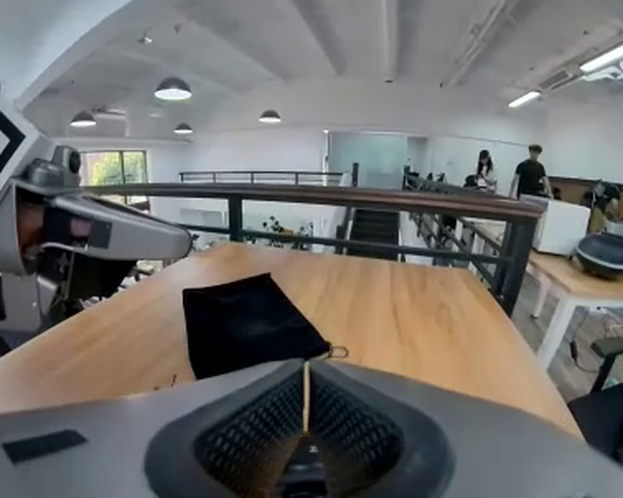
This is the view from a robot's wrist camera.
1. Need depth of the bag at pixel x=249, y=317 from the camera.
A: 52 centimeters
B: 92 centimeters
A
2. How far does point x=229, y=17 lie from the point of view of this shot?
A: 284 centimeters
B: 177 centimeters
A
3. Give me the depth of point x=246, y=91.
A: 854 centimeters
B: 579 centimeters
B
4. What depth does the camera see point x=205, y=40 at?
A: 329 centimeters
B: 590 centimeters
C: 1057 centimeters
A
5. Estimate the distance between the camera and point x=279, y=15.
A: 1174 centimeters
B: 2350 centimeters
C: 293 centimeters
D: 586 centimeters
C
